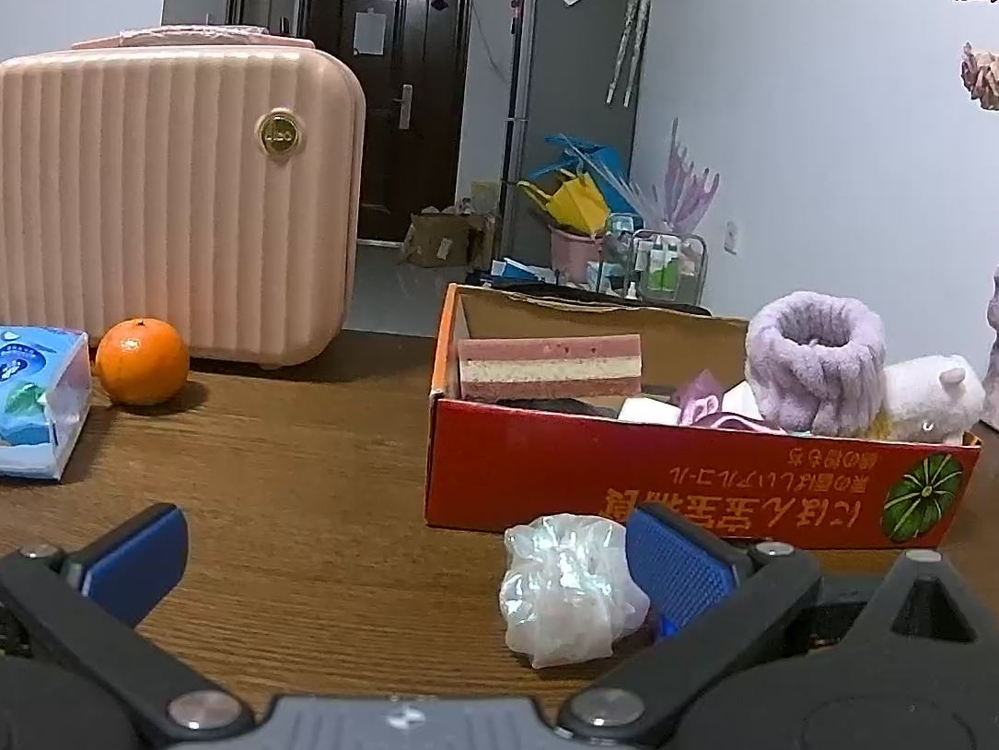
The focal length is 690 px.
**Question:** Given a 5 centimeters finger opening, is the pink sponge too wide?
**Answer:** nope

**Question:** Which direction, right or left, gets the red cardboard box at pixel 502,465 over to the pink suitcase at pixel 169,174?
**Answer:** left

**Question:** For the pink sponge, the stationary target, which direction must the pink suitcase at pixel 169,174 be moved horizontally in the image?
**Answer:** right

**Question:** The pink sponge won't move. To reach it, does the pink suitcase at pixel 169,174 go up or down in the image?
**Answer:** down

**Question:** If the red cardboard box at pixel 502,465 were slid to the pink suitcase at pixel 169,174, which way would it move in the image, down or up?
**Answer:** up

